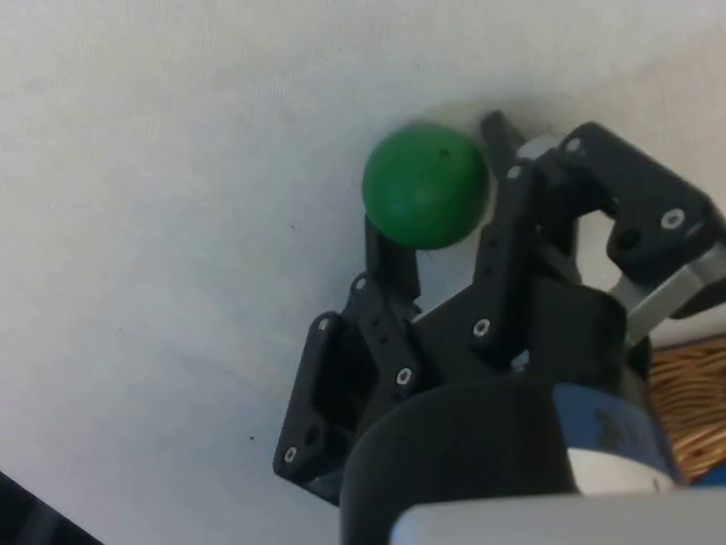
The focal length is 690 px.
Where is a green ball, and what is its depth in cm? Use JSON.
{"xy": [422, 182], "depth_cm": 21.8}
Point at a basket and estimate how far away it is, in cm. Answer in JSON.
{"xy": [684, 375], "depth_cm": 28.6}
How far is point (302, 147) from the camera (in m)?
0.258
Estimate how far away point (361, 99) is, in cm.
24.3
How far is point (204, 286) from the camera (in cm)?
31.2
